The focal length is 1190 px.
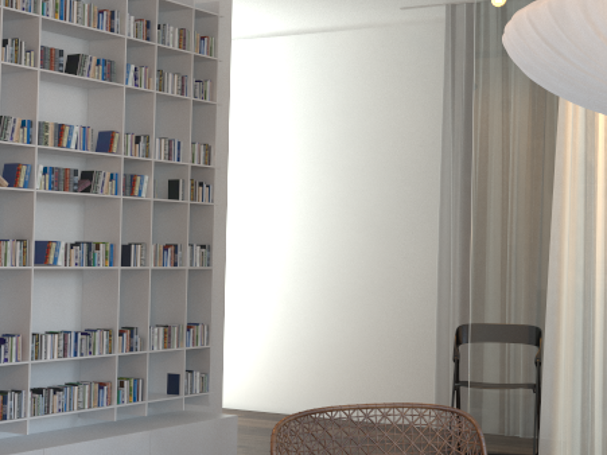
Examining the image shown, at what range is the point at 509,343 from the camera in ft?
13.4

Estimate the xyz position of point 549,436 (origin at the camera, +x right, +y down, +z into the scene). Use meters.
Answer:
(0.84, 0.71, 4.00)

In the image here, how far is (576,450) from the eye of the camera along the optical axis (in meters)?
3.94

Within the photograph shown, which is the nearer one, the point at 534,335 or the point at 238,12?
the point at 534,335

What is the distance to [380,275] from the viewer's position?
27.1 feet

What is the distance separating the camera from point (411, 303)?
811cm

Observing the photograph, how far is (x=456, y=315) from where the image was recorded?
7502 millimetres

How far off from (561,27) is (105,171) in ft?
12.4

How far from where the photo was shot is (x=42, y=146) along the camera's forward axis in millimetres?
5232

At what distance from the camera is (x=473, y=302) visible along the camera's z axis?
4.18 metres

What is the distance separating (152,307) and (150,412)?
0.53 metres

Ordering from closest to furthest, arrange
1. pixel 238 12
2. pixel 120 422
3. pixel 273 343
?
pixel 120 422 → pixel 238 12 → pixel 273 343

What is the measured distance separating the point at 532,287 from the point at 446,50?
3.80 m

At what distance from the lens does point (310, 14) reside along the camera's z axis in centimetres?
814

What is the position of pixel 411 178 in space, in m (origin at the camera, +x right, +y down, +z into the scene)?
(0.74, -0.34, 8.13)

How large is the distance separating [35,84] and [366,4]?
122 inches

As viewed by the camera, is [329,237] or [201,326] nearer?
[201,326]

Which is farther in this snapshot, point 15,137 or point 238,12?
point 238,12

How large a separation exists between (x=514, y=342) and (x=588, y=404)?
1.11ft

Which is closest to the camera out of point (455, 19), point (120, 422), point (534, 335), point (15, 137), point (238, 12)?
point (534, 335)

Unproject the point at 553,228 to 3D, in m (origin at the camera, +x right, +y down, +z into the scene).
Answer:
(0.86, 0.00, 4.01)

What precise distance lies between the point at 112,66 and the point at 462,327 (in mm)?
2519

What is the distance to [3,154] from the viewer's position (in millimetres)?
5315
